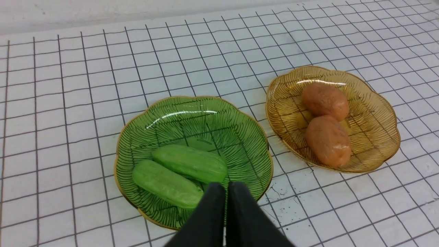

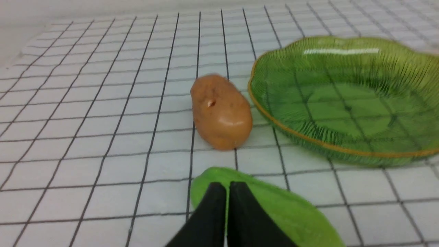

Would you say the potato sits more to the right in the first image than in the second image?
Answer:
Yes.
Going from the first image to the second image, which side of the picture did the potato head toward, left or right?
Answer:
Left.
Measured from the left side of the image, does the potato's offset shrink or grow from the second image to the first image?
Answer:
Grow.
